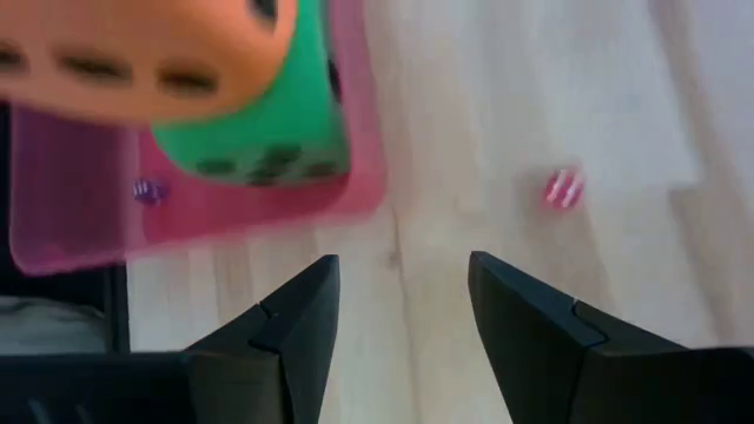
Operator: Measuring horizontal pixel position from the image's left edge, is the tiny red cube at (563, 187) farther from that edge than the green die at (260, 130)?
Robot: yes
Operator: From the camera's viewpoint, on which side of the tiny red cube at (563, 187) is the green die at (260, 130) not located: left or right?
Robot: right
